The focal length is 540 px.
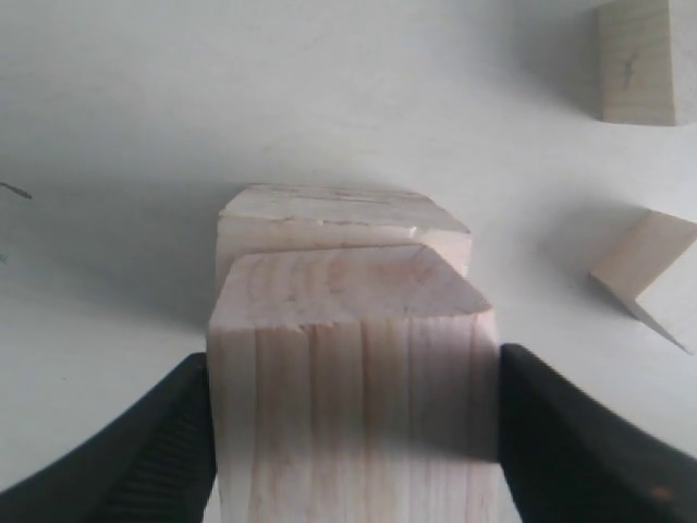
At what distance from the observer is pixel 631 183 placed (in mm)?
246

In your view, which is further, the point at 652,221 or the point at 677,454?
the point at 652,221

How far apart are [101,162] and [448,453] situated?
0.192m

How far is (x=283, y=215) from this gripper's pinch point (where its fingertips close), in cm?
6.9

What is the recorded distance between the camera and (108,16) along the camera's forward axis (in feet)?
0.722

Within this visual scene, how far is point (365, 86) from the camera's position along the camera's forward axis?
0.230 meters

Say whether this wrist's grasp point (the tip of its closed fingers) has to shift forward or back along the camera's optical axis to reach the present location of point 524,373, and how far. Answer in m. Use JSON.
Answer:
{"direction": "back", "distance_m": 0.018}

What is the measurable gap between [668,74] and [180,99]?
7.34 inches

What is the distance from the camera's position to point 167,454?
93 mm

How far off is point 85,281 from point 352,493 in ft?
0.600

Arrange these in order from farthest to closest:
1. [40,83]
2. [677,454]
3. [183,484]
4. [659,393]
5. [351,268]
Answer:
1. [659,393]
2. [40,83]
3. [351,268]
4. [183,484]
5. [677,454]

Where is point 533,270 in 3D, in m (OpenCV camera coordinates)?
(0.088, 0.014, 0.254)

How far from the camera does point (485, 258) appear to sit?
0.824ft

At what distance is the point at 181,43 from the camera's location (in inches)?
8.79

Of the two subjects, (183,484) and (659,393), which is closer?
(183,484)

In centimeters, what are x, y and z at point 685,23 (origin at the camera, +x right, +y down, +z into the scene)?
(11.4, -7.3, 18.1)

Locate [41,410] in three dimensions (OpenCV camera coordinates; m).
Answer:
(-0.146, 0.081, 0.259)

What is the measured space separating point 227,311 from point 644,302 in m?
0.178

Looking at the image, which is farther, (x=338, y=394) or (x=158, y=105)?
(x=158, y=105)

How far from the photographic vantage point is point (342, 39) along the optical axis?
0.226 meters

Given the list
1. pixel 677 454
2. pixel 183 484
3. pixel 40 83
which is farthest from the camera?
pixel 40 83

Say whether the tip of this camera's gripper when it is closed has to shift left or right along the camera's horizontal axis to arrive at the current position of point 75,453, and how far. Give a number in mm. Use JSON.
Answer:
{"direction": "left", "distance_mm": 42}

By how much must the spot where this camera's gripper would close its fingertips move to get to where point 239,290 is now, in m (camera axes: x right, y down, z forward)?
(-0.028, -0.022, 0.010)

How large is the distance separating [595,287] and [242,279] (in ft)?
0.614

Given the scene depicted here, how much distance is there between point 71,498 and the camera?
68 millimetres

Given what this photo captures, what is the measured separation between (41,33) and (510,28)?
193 millimetres

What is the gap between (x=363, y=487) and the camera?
0.364 ft
